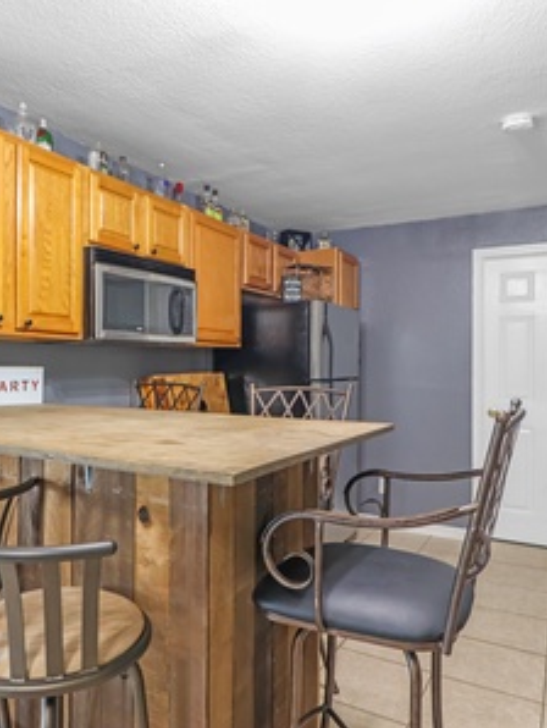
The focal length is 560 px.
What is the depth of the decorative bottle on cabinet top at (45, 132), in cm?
237.8
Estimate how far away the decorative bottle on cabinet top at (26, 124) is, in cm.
235.7
